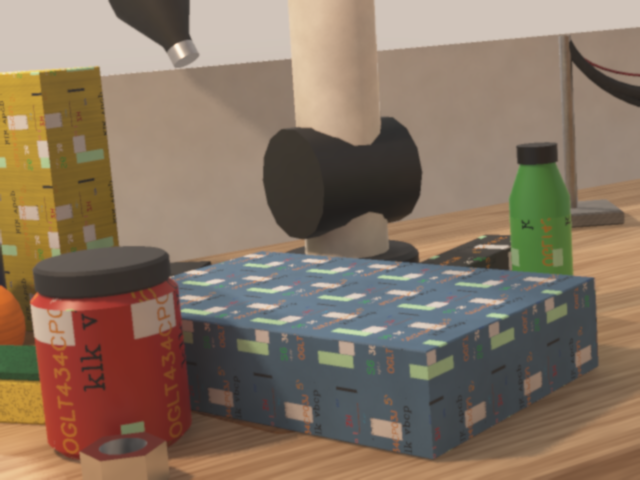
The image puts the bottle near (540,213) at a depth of 859mm.
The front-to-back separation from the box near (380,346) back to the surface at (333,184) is 323mm.
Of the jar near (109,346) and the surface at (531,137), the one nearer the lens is the jar near (109,346).
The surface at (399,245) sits 1022mm from the camera.
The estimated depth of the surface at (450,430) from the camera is 620mm.
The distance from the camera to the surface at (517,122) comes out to 1677mm.
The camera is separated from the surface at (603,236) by 1183mm.
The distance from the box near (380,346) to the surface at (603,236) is 620mm.
